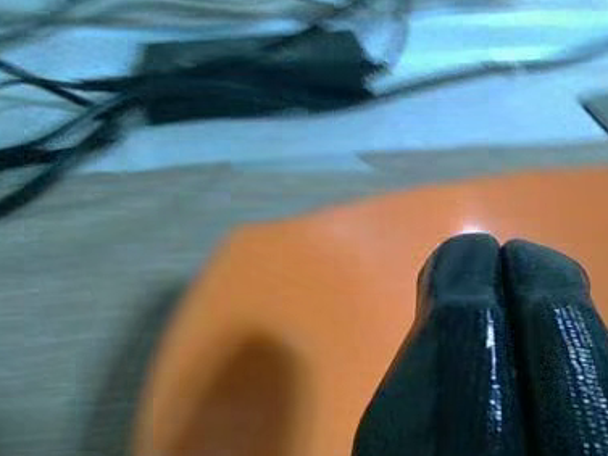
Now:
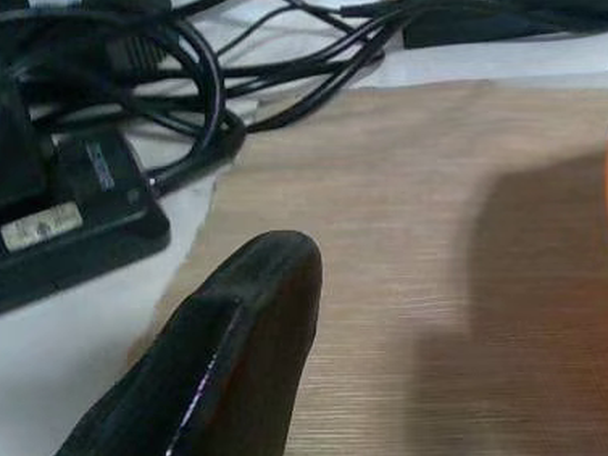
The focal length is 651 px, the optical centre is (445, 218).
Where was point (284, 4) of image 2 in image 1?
[10, 76]
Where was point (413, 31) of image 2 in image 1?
[157, 109]
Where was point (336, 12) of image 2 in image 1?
[73, 86]
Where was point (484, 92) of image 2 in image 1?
[222, 177]
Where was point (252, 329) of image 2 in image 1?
on the gripper
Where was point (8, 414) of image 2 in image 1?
out of view
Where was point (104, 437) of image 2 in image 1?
on the gripper
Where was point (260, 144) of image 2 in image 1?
out of view
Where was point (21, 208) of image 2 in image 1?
out of view
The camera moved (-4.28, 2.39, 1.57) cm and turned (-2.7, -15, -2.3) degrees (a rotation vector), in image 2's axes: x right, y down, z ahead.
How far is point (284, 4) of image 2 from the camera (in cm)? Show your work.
Same point in image 1: (10, 76)
Lens distortion: too large to triangulate
Depth ≈ 40.1 cm
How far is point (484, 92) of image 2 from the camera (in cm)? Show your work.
Same point in image 1: (222, 177)
Lens distortion: small
With the camera's turn undone = (222, 177) rotated by (2.7, 15, 2.3) degrees = (402, 144)
Shift in x = 402 − 484 = -82 px
Pixels from centre = 402 − 445 = -43 px
Depth = (focal length × move right − pixels from centre × move ahead) / shift = (651 × (-4.28) − (-43) × 1.57) / (-82) = (-2786.28 − (-67.51)) / (-82) = -2718.77 / (-82) = 33.2 cm
